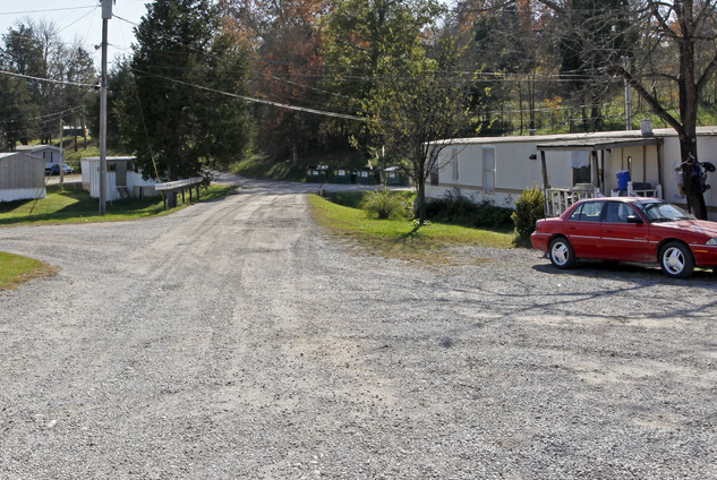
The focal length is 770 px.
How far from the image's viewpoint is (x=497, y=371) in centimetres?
733

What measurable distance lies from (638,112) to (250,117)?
21.7m

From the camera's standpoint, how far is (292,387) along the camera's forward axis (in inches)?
269

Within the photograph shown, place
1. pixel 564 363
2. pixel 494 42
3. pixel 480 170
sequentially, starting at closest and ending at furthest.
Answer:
1. pixel 564 363
2. pixel 480 170
3. pixel 494 42

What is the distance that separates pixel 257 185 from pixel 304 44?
12.8 metres

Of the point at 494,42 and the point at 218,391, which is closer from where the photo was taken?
the point at 218,391

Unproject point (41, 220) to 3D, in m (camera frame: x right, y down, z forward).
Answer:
(-12.20, -0.77, 28.82)

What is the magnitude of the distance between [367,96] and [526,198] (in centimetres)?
2645

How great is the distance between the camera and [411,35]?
150 ft

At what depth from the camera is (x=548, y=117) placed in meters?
45.3

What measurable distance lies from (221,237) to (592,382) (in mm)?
14227

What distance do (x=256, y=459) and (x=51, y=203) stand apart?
39185 millimetres

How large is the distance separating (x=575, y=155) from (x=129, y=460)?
2057 cm

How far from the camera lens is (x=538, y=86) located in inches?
1712

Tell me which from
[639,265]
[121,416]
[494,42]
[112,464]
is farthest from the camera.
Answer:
[494,42]

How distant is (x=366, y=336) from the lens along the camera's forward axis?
8.80 metres

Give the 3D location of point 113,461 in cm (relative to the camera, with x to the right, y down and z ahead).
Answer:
(-167, 150, 518)

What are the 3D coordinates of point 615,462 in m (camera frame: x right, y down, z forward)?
(1.68, 1.46, 5.20)

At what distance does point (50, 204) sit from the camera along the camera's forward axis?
40.2m

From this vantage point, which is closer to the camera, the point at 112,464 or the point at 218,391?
the point at 112,464

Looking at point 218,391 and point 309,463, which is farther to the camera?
point 218,391

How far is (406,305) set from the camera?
10.7 meters

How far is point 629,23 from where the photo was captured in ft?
61.2
